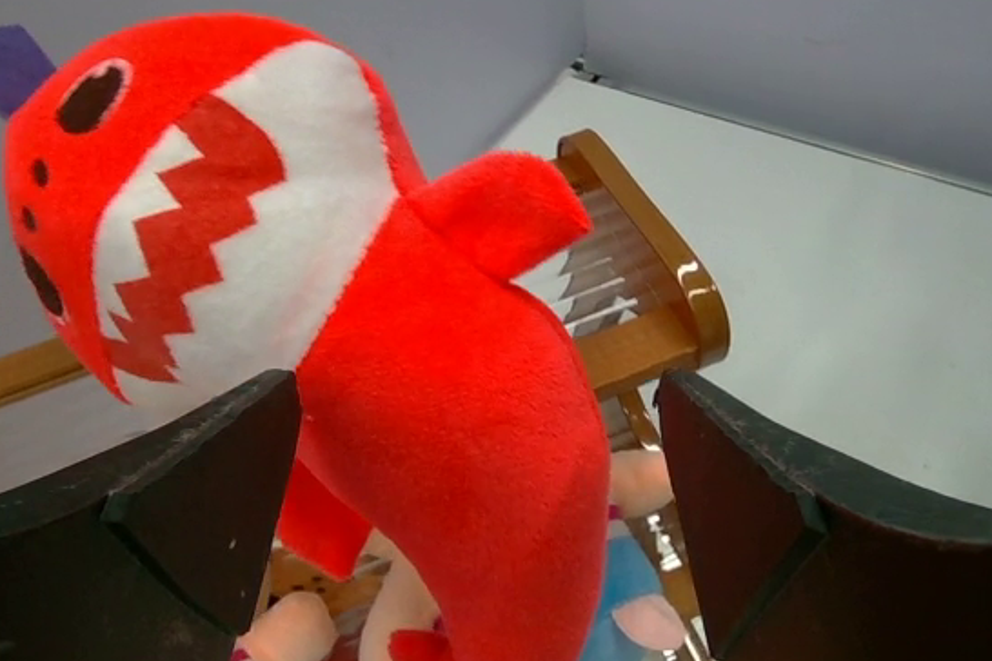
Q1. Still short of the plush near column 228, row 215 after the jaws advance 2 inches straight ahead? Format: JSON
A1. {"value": false}

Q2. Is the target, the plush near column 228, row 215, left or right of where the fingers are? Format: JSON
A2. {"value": "left"}

